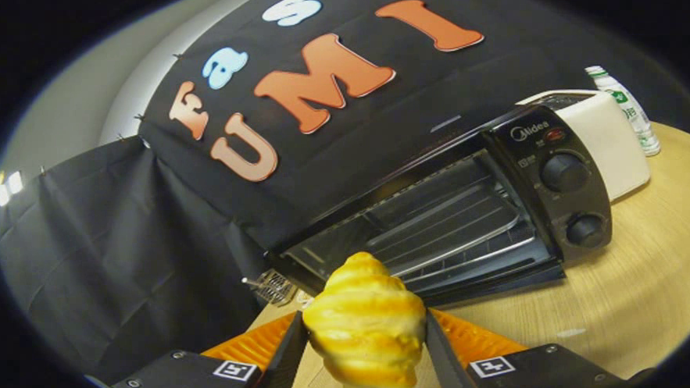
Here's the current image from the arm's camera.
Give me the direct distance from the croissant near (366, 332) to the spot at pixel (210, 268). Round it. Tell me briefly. I get 116 centimeters.
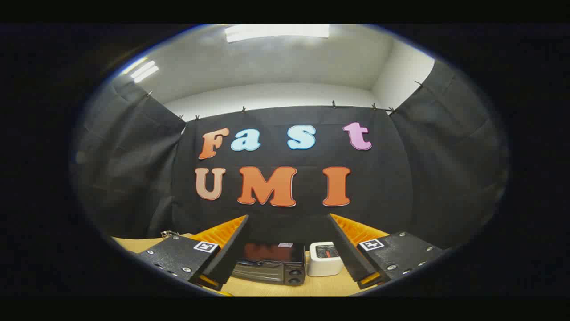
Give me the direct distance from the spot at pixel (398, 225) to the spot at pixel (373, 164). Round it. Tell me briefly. I get 58 centimeters.
